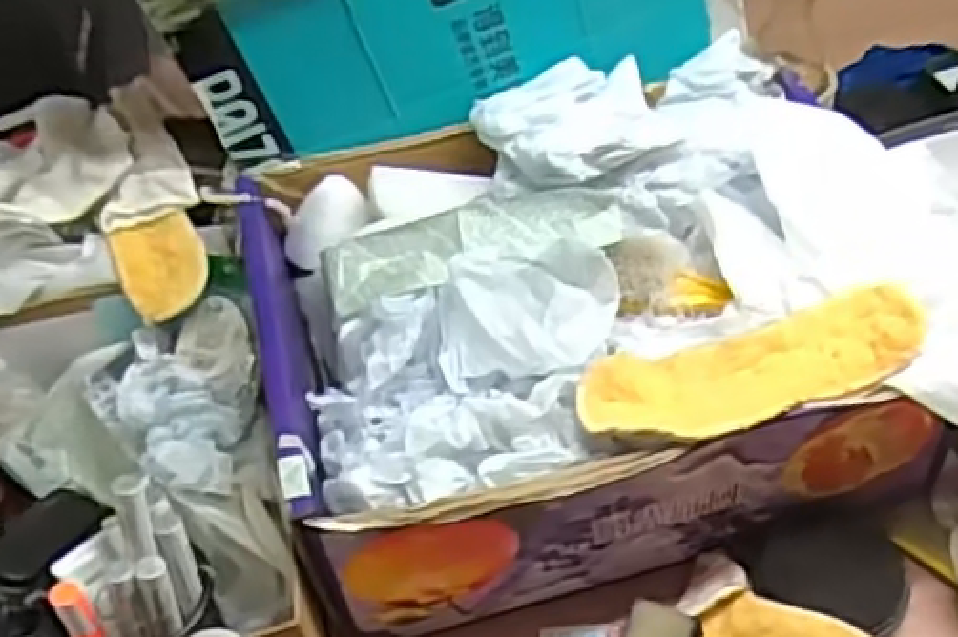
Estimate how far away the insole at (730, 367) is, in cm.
63.9
